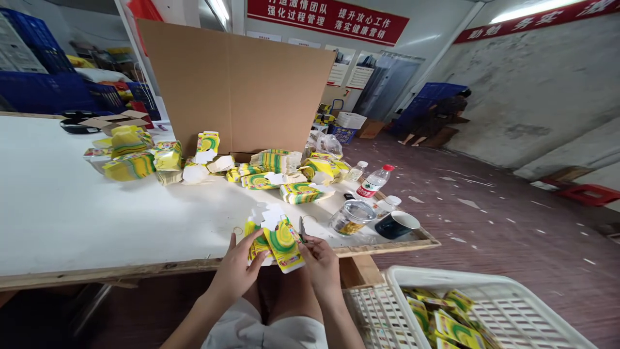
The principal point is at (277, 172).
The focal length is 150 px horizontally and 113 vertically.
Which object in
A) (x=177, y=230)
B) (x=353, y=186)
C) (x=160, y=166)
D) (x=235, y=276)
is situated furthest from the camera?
(x=353, y=186)

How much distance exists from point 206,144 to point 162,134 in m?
0.67

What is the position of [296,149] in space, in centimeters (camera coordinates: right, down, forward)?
(9.6, -15.2, 75.7)

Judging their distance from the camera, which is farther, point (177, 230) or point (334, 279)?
point (177, 230)

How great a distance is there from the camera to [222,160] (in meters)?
0.60

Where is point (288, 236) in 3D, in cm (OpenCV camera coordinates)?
(2.6, 19.9, 34.7)

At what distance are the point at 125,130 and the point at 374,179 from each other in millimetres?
1032

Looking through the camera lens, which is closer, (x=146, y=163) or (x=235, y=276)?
(x=235, y=276)

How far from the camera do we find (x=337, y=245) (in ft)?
1.48

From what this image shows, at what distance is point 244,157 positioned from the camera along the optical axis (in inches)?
30.15

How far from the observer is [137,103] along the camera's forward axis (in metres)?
0.96

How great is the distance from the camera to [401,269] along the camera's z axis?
434 mm

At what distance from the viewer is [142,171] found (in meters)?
0.61

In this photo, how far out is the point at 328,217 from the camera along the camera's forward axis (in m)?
0.55

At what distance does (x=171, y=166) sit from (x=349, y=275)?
0.73 metres

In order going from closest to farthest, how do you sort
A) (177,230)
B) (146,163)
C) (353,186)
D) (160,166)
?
(177,230) → (160,166) → (146,163) → (353,186)

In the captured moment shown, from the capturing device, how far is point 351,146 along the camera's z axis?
317.1 centimetres

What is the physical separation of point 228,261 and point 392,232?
0.51 meters

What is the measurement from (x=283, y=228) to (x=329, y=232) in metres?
0.22

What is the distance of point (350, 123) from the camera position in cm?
273.7

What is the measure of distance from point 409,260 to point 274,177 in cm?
132.7

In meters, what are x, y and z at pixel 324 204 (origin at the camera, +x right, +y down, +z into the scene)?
(0.190, 0.175, 0.604)
